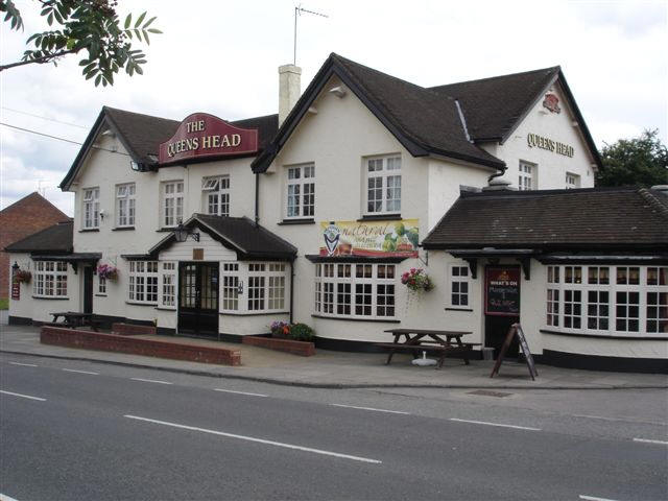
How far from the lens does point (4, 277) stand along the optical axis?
52.6 m

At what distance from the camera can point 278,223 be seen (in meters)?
23.1

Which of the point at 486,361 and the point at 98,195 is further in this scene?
the point at 98,195

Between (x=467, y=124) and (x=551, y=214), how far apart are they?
5.67 m

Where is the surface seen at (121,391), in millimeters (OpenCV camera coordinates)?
(-4041, 2691, 13758)

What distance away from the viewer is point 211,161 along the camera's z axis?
81.7 feet

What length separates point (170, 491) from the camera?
701 centimetres

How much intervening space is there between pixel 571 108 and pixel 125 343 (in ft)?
57.4

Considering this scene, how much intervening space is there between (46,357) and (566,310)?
14156mm

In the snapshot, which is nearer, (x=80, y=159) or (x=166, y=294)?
(x=166, y=294)

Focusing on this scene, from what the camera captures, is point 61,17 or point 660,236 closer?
point 61,17

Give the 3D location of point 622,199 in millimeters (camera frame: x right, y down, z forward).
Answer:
(7153, -1255, 17922)

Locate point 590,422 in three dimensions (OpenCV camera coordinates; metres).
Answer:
(3.91, 2.62, 11.04)

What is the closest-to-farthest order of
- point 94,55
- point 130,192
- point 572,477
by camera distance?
1. point 94,55
2. point 572,477
3. point 130,192

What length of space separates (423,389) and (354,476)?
23.6 ft

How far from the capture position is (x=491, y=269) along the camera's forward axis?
18859 mm

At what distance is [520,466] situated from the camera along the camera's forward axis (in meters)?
8.04

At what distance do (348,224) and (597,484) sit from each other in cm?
1455

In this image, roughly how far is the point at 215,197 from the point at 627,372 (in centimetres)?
1477

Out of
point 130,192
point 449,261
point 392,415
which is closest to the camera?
point 392,415

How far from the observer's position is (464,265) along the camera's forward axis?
19125mm

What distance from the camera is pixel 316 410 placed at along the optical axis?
467 inches

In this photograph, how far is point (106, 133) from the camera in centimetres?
2878
